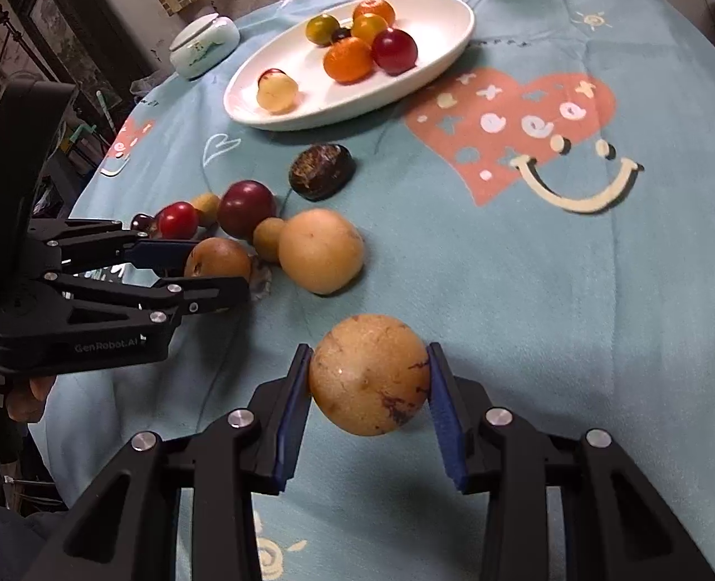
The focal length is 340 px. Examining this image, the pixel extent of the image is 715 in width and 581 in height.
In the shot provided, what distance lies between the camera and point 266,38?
0.431 meters

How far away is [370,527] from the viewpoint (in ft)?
0.410

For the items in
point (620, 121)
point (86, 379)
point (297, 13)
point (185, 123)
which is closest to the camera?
point (620, 121)

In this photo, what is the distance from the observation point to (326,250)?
0.163 metres

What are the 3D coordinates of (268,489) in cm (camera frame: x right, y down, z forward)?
(-2.1, 4.6, 6.8)

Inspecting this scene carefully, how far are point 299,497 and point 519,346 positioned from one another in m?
0.124

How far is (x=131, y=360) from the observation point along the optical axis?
109mm

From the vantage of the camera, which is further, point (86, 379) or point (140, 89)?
point (140, 89)

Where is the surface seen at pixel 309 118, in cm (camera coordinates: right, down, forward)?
(-3.4, -11.8, 21.4)

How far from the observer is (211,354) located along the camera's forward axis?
0.641 ft

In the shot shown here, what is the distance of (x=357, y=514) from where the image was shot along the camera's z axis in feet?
0.424

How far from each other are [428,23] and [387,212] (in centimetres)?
24.0

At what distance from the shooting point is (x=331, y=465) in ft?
0.470

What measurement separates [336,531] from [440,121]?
24.6 centimetres

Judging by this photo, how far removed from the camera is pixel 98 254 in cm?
15.4

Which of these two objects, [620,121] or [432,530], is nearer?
[432,530]

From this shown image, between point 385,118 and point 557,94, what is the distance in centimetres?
12.7
